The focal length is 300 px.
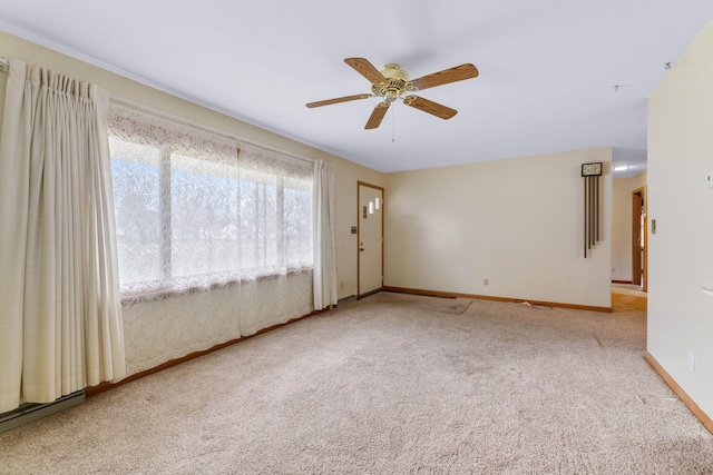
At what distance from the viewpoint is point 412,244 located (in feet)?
20.0

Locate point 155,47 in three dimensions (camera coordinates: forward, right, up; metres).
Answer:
(2.09, -1.39, 1.32)

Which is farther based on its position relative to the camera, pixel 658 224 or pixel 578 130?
pixel 578 130

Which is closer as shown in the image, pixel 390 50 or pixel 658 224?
pixel 390 50

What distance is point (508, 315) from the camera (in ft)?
14.3

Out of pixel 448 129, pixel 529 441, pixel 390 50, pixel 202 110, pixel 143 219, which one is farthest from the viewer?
pixel 448 129

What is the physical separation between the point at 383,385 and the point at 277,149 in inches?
115

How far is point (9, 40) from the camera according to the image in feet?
6.24

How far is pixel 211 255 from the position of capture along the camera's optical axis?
302 centimetres

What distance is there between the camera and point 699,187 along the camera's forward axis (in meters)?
1.97

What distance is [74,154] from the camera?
6.82 ft

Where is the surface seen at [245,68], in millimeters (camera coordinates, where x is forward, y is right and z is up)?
(2355, -865, 1321)

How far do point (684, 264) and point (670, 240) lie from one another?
294mm

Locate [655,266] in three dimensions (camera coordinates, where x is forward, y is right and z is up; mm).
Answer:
(2662, 2638, -255)

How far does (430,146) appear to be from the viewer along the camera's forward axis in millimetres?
4426

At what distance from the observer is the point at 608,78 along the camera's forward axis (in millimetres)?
2471

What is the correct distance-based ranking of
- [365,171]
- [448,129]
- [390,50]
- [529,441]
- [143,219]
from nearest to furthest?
[529,441] → [390,50] → [143,219] → [448,129] → [365,171]

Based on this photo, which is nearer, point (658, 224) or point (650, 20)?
point (650, 20)

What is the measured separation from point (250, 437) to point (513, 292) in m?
4.72

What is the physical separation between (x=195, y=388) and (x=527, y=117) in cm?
413

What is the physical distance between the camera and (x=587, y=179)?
459 centimetres

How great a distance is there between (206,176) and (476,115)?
286 cm

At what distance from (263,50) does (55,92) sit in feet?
4.60
